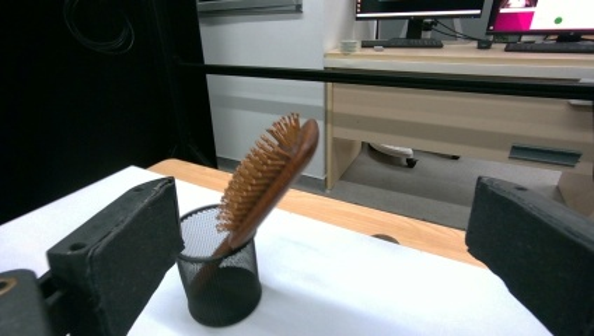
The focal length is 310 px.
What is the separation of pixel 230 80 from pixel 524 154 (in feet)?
4.749

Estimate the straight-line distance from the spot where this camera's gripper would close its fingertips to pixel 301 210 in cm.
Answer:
42.0

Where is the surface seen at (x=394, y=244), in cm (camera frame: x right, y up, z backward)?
(13.4, -10.5, -41.7)

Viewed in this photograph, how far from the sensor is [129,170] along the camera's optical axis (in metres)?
0.652

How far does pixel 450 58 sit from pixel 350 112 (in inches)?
18.91

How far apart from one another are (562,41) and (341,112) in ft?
3.140

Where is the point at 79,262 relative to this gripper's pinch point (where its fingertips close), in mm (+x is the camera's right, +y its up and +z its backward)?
(-50, -11, 56)

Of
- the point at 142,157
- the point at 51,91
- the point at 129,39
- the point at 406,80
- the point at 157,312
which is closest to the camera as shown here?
the point at 157,312

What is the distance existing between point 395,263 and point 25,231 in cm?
55.6

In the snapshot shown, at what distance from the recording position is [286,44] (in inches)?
56.63

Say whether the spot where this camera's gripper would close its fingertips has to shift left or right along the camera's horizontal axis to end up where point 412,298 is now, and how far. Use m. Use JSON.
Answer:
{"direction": "right", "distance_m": 0.121}

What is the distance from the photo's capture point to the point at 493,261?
0.084 m

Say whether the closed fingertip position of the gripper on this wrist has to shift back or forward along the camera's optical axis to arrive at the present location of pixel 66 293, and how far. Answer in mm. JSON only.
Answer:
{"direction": "back", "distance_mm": 54}

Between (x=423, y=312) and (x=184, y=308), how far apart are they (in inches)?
10.23

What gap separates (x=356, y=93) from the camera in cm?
142.6

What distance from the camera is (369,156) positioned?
6.928 feet

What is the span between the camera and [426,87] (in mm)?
977

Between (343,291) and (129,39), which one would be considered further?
(129,39)

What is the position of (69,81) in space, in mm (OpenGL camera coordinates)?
(-949, 359, -1263)

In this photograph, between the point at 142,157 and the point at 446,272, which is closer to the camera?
the point at 446,272

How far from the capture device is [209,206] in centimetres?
34.4

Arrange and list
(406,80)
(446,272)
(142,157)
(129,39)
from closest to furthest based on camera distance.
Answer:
1. (446,272)
2. (406,80)
3. (129,39)
4. (142,157)

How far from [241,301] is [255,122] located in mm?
1477

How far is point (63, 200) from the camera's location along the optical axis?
54.9cm

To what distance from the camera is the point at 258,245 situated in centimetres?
42.6

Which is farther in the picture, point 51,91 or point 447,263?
point 51,91

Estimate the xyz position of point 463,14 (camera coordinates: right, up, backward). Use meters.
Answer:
(0.781, 0.718, -1.417)
